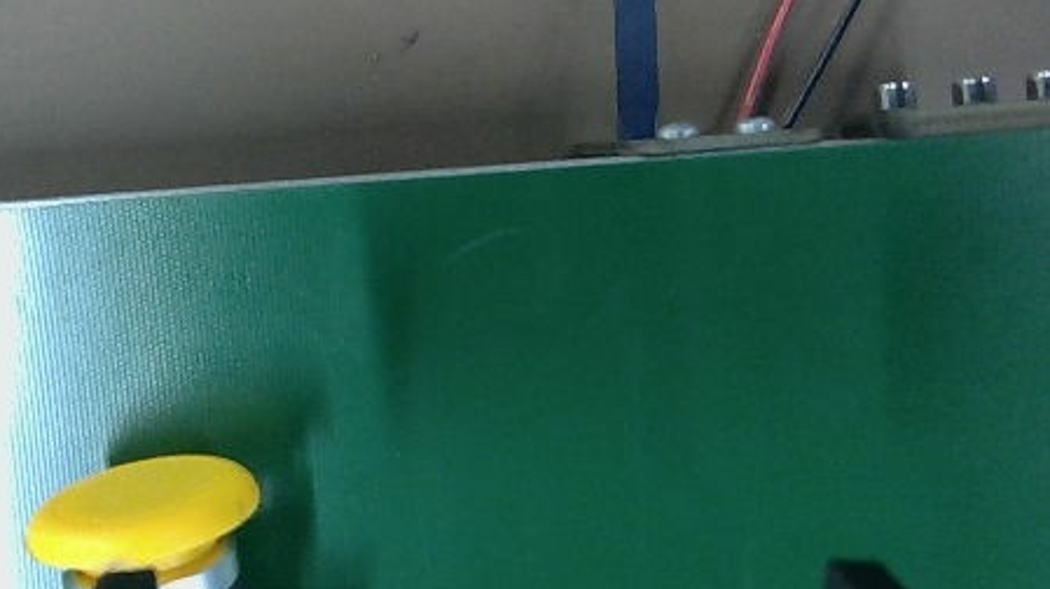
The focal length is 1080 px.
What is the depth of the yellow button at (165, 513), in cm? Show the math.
Actual span ≈ 4.0 cm
Edge pixels: (32, 522), (256, 508)
Span in the image = √((256 − 32)² + (522 − 508)²) = 224 px
Distance = focal length × actual span / span in the image = 1080 × 4.0 / 224 = 19.3 cm
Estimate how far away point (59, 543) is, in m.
0.189
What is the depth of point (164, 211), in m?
0.200
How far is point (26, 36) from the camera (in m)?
0.272
